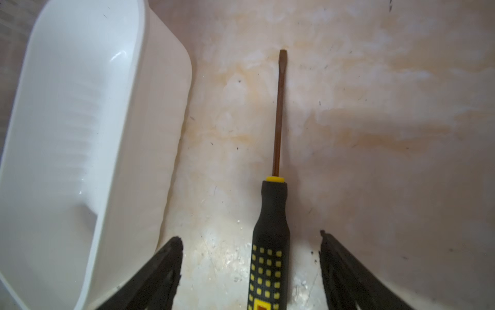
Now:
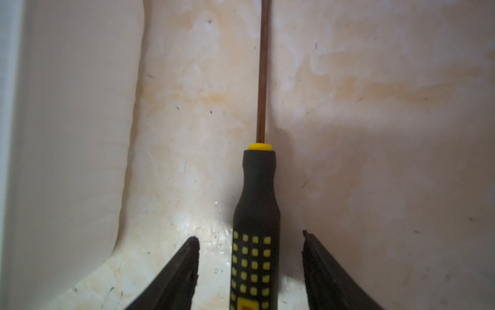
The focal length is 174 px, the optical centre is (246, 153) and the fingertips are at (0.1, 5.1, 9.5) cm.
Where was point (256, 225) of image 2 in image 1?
[271, 240]
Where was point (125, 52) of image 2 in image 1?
[178, 103]
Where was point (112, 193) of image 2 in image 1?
[157, 208]
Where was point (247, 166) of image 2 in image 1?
[264, 193]
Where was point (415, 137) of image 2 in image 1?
[399, 177]
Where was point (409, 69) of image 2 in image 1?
[393, 125]
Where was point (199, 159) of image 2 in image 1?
[227, 185]
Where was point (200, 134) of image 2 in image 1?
[228, 165]
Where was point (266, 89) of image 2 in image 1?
[281, 133]
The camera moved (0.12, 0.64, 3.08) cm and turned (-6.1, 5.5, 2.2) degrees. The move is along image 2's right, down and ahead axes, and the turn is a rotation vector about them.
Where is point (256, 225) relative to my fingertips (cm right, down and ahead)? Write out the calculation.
In image 1: (271, 240)
Lens distortion: small
Without the rotation = (271, 240) rotated by (6.1, -5.5, -2.2) degrees = (256, 217)
Disparity in y = 217 − 225 = -8 px, too small to triangulate
Depth ≈ 8.1 cm
Right of the camera ≈ 0.5 cm
Down from the camera ≈ 3.1 cm
Offset = (right, down, depth) − fingertips = (0.5, 3.1, 8.1) − (0.1, 5.1, 9.5) = (0.4, -2.0, -1.4) cm
Would closing now pinch that exact spot? no
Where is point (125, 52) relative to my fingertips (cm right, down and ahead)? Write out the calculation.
In image 1: (178, 103)
Lens distortion: small, but non-square pixels can throw off triangulation
Depth ≈ 11.5 cm
Right of the camera ≈ -8.0 cm
Down from the camera ≈ -6.2 cm
Offset = (right, down, depth) − fingertips = (-8.0, -6.2, 11.5) − (0.1, 5.1, 9.5) = (-8.1, -11.3, 2.0) cm
Would closing now pinch that exact spot? no
